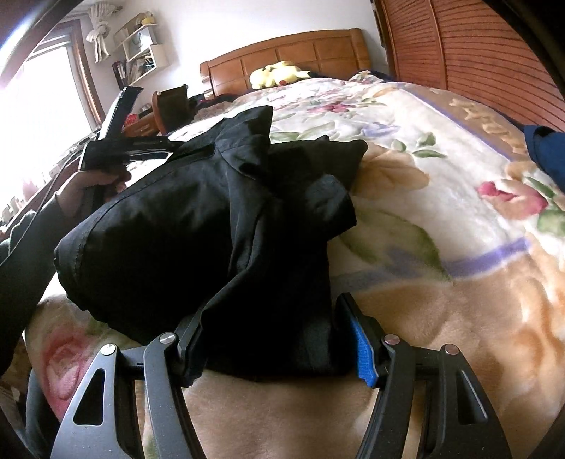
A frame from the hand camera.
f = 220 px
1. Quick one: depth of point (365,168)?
22.2 centimeters
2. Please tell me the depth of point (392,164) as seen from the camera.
22.1 centimeters
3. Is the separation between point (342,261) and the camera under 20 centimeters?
yes
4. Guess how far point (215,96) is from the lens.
151.4 centimeters
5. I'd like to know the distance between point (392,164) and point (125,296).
28.2 centimeters
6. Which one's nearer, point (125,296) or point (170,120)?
point (125,296)
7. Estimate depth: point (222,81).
142.6 centimeters
